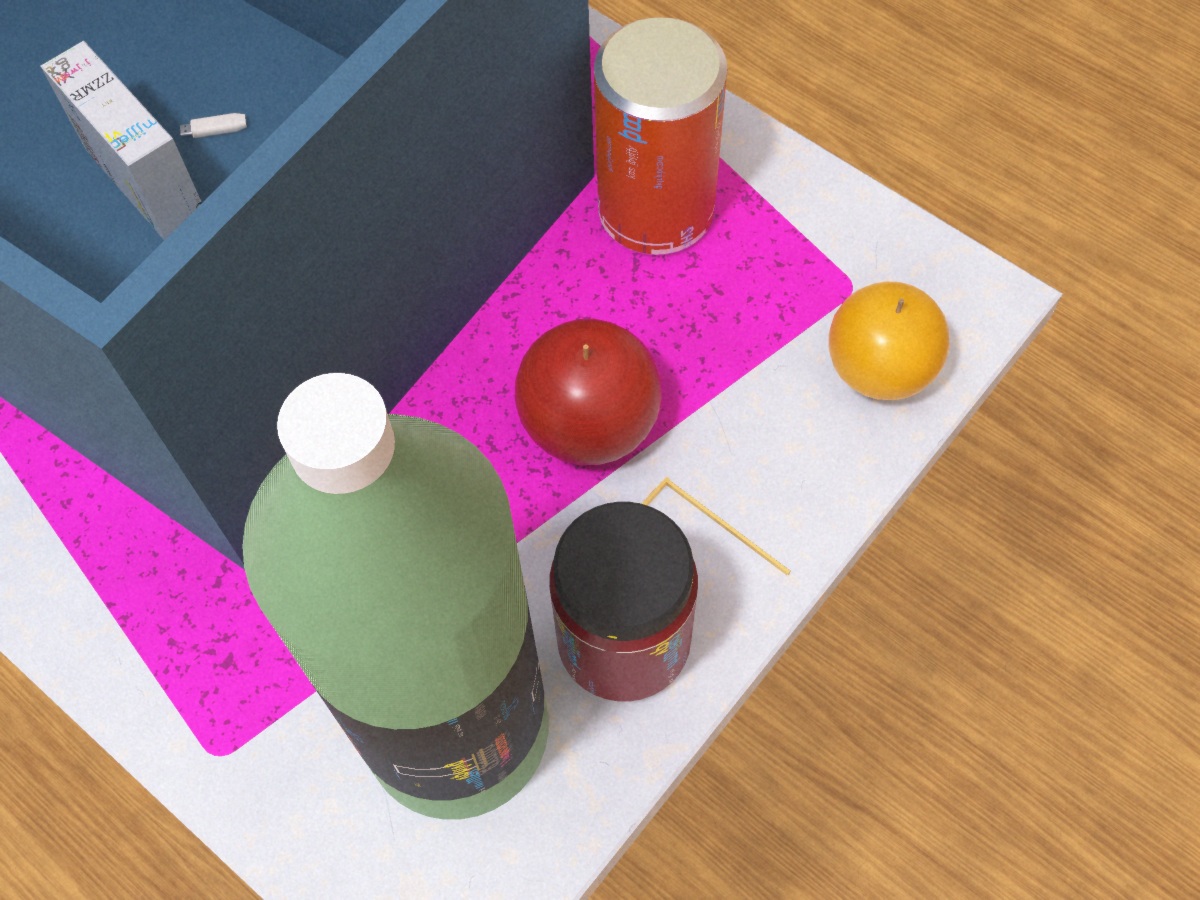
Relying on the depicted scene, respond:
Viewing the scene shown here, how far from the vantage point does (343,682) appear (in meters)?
0.458

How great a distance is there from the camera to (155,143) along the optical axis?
0.725 metres

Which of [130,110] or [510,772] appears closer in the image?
[510,772]

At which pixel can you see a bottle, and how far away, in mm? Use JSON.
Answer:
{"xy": [401, 596], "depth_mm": 420}

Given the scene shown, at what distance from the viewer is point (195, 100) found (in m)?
0.831

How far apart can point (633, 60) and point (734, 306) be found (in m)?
0.149

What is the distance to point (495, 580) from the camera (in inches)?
17.42

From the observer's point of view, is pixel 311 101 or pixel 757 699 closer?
pixel 311 101

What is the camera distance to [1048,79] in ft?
6.308

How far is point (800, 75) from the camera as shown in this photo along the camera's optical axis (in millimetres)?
1934

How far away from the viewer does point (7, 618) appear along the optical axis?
68.9 centimetres

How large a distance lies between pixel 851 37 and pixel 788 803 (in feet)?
3.561

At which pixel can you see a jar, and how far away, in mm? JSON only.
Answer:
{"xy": [623, 600], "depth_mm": 582}

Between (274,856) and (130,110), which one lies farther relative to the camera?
(130,110)

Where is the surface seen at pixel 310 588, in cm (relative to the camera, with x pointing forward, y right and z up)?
(42.0, -8.8, -4.2)

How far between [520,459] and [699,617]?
12.6 cm

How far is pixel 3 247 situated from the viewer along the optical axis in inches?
20.52

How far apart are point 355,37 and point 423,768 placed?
0.460 metres

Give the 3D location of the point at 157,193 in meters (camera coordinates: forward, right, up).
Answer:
(0.748, -0.238, 0.138)
